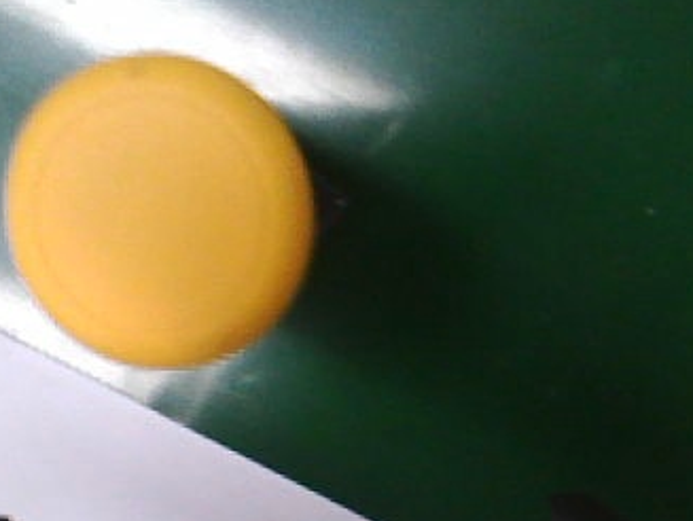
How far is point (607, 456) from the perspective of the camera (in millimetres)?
203

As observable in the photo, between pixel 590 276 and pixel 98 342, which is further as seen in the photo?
pixel 590 276

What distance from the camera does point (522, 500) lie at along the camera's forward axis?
0.20 m

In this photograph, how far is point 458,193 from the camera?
0.20 meters

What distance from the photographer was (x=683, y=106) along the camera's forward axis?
19.6 cm

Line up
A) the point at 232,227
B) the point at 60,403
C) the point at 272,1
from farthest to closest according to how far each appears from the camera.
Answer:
1. the point at 60,403
2. the point at 272,1
3. the point at 232,227

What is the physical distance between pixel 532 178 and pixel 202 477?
5.17 inches

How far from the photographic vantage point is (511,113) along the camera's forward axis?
7.74 inches

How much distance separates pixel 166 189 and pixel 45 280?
0.059ft

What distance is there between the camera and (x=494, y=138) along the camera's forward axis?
0.647ft

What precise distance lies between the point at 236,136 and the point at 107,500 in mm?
189

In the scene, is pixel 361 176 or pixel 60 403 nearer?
pixel 361 176

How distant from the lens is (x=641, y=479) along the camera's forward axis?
204mm

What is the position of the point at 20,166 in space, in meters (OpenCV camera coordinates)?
(-0.038, -0.011, 0.119)

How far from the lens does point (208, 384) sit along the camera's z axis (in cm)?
20.3

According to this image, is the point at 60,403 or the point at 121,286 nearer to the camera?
the point at 121,286

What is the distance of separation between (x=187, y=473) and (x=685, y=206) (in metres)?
0.15

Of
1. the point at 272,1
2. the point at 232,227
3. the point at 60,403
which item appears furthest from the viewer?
the point at 60,403

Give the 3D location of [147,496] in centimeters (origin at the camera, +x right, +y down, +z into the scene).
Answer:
(-5.4, 6.4, 27.9)

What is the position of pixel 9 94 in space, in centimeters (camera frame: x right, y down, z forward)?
(-6.4, -3.2, 19.7)

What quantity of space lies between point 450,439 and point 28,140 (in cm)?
11.3

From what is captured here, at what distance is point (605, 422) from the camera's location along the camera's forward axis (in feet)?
0.67

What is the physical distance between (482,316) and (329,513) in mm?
102
